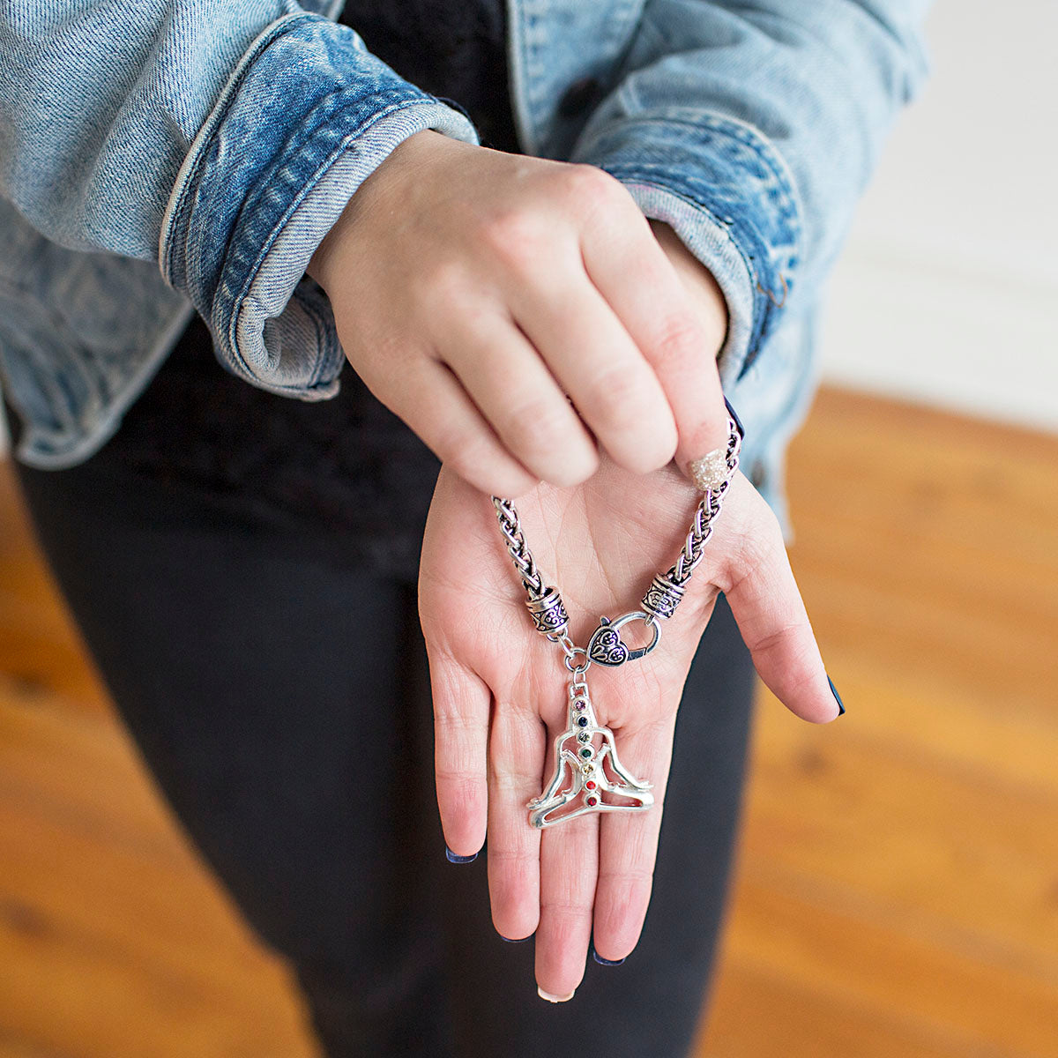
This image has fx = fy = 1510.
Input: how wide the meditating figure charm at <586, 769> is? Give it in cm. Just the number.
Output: 4.4
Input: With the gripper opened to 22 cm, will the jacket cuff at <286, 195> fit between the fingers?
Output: Yes
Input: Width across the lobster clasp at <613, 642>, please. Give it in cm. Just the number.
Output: 1.6
